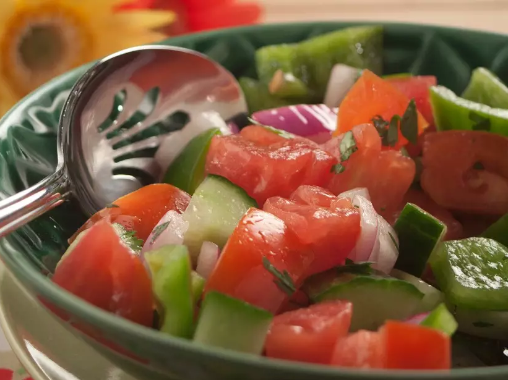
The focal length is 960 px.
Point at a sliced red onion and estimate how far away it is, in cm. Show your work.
Position in the image: (299, 119)
Edges: (252, 117), (335, 121)
Size in pixels = sqrt((335 - 252)^2 + (121 - 117)^2) = 83 px
Real size: about 2.4 cm
Depth = focal length * real size / size in pixels = 960 * 2.4 / 83 = 27.8 cm
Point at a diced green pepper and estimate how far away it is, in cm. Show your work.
Position in the image: (173, 289)
Edges: (166, 246), (180, 336)
Size in pixels = sqrt((180 - 166)^2 + (336 - 246)^2) = 91 px
Real size: about 1.9 cm
Depth = focal length * real size / size in pixels = 960 * 1.9 / 91 = 20.0 cm
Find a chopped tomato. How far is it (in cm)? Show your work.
Position in the image: (268, 162)
Edges: (208, 156), (329, 169)
Size in pixels = sqrt((329 - 208)^2 + (169 - 156)^2) = 122 px
Real size: about 3.0 cm
Depth = focal length * real size / size in pixels = 960 * 3.0 / 122 = 23.6 cm
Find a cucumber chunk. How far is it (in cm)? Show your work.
Position in the image: (366, 297)
Edges: (303, 285), (418, 306)
Size in pixels = sqrt((418 - 303)^2 + (306 - 285)^2) = 117 px
Real size: about 2.5 cm
Depth = focal length * real size / size in pixels = 960 * 2.5 / 117 = 20.5 cm
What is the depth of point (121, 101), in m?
0.269
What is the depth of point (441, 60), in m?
0.310
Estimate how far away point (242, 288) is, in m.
0.202
